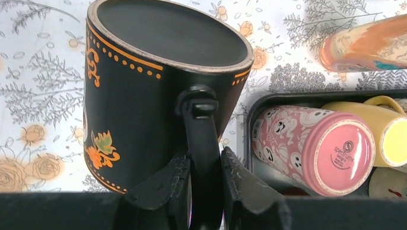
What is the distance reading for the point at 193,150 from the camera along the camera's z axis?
0.122 meters

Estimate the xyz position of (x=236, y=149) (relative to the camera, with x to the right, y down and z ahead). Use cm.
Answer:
(4.5, 4.6, 33.9)

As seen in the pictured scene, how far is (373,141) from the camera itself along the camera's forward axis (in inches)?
9.69

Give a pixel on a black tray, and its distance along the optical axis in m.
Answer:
(313, 96), 0.332 m

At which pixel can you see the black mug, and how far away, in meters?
[135,74], 0.121 meters

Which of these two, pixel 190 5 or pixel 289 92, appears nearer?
pixel 190 5

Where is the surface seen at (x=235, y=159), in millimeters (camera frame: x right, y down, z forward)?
(15, 20, 116)

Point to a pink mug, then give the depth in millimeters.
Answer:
(313, 151), 230 millimeters

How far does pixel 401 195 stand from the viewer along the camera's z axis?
1.158 feet

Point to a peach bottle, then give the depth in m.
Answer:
[396,39], 0.242 m

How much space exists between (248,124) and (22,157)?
0.257 metres

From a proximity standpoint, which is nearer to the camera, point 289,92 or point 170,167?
point 170,167

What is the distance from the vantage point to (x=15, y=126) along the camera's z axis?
27.2cm

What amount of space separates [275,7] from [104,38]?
0.275 metres

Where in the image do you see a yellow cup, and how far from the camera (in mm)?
[393, 133], 270 mm

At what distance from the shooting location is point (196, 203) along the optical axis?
117 millimetres

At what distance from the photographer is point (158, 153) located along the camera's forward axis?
150 mm

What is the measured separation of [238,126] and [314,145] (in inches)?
4.73

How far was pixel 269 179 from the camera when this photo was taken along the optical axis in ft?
1.165

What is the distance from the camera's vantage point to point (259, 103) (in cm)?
31.5

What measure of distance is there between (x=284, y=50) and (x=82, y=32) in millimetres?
249

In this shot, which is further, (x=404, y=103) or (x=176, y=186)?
(x=404, y=103)
